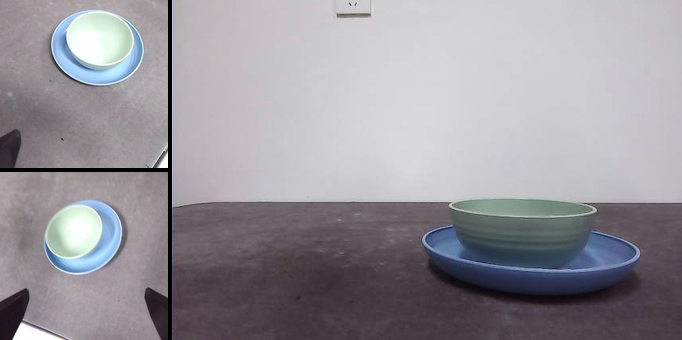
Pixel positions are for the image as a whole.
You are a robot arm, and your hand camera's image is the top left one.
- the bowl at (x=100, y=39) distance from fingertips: 0.393 m
